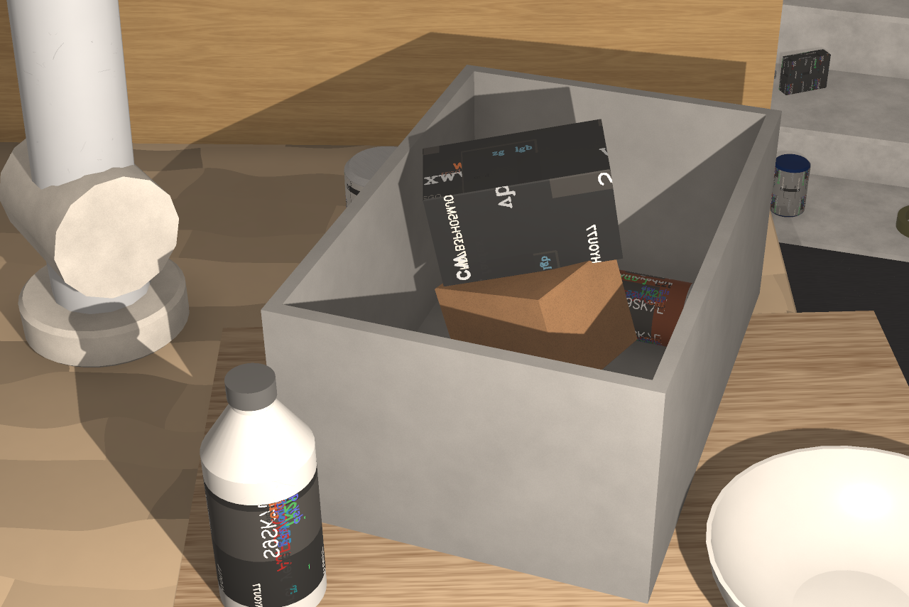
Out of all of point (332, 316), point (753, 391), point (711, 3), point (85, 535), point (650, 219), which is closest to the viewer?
point (332, 316)

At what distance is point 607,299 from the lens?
3.556ft

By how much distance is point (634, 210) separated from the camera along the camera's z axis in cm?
123.7

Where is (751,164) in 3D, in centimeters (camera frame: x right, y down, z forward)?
(21.6, -10.1, 108.4)

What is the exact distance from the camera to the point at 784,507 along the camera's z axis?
987 mm

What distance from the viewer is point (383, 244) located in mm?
1096

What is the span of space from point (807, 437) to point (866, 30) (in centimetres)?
205.8

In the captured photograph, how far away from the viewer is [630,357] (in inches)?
46.11

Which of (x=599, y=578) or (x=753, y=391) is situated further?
(x=753, y=391)

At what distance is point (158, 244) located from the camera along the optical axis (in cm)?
115.4

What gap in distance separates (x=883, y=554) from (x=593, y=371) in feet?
0.839

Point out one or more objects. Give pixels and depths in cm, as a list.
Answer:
- box (520, 202): 103.3 cm

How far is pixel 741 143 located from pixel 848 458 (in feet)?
0.964

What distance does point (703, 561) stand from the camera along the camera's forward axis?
987mm

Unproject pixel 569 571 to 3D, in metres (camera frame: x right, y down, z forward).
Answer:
(0.074, 0.174, 0.965)

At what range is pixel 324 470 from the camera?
0.995 meters

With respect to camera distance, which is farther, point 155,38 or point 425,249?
point 155,38

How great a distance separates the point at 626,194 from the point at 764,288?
145 mm
